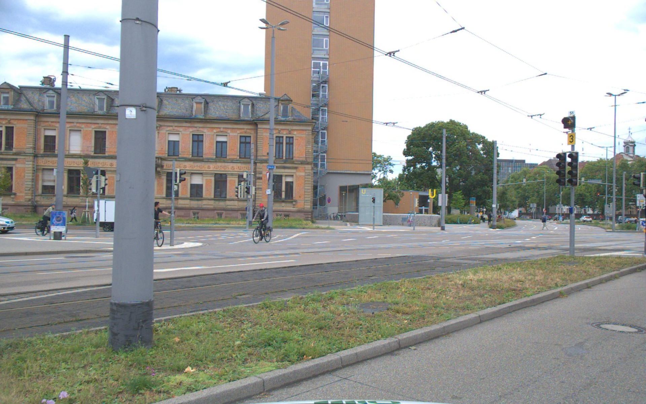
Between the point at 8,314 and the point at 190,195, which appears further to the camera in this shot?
the point at 190,195

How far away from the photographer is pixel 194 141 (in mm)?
60400

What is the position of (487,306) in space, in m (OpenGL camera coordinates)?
(2.39, -1.53, -8.14)

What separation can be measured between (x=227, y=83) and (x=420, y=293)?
39.5 ft

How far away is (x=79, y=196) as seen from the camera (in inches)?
2314

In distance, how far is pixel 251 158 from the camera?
6077 centimetres

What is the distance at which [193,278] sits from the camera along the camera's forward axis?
11206 millimetres

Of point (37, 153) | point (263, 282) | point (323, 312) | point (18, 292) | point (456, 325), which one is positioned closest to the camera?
point (456, 325)

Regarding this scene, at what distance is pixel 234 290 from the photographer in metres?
9.86

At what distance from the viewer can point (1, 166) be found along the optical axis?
57424 millimetres

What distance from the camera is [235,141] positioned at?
60.6 meters

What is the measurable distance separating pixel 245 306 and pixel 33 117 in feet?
195

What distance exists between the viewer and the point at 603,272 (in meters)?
12.9

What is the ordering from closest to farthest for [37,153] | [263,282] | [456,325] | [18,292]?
[456,325] < [18,292] < [263,282] < [37,153]

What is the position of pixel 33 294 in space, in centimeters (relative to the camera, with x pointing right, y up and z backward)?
(-479, -148, -881)

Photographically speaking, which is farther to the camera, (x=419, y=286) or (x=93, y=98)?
(x=93, y=98)

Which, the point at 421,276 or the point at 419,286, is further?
the point at 421,276

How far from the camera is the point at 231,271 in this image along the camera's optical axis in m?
12.4

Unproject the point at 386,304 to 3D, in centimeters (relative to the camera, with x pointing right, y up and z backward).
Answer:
(84, -145, -781)

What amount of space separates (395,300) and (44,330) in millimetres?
4766

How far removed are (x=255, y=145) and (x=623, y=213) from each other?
48436 millimetres

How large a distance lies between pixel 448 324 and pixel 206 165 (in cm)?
5579

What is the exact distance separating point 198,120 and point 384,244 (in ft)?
127
